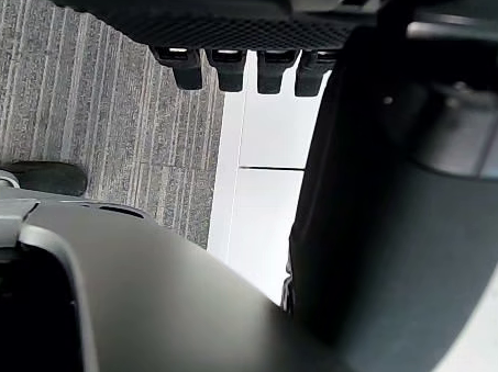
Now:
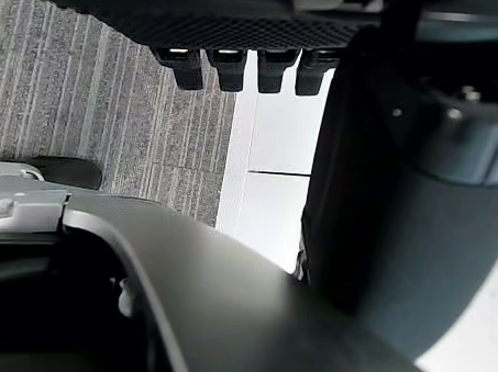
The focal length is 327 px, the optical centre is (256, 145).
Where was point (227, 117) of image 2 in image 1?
[216, 112]
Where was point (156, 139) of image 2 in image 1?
[143, 138]
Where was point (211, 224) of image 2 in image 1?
[203, 225]
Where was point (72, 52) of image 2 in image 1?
[48, 51]
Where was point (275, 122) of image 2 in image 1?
[264, 115]
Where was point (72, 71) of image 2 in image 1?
[49, 72]
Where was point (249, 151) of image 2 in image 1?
[239, 147]
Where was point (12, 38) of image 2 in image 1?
out of view
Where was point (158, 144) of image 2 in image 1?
[145, 143]
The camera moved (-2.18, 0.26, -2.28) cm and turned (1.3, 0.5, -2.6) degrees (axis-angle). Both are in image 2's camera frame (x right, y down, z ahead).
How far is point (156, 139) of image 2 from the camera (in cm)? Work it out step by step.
Match in image 1: (143, 138)
Lens distortion: small
With the camera's turn undone = (143, 138) rotated by (-1.3, -0.5, 2.6) degrees = (140, 140)
Shift in x = 140 − 156 = -16 px
Pixels from centre = 140 − 256 = -116 px
Depth = (focal length × move right − pixels from centre × move ahead) / shift = (327 × (-2.18) − (-116) × (-2.28)) / (-16) = (-712.86 − 264.48) / (-16) = -977.34 / (-16) = 61.1 cm
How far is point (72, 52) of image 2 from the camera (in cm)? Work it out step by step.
Match in image 1: (48, 51)
Lens distortion: small
With the camera's turn undone = (48, 51) rotated by (-1.3, -0.5, 2.6) degrees = (50, 49)
Shift in x = 50 − 72 = -22 px
Pixels from centre = 50 − 256 = -206 px
Depth = (focal length × move right − pixels from centre × move ahead) / shift = (327 × (-2.18) − (-206) × (-2.28)) / (-22) = (-712.86 − 469.68) / (-22) = -1182.54 / (-22) = 53.8 cm
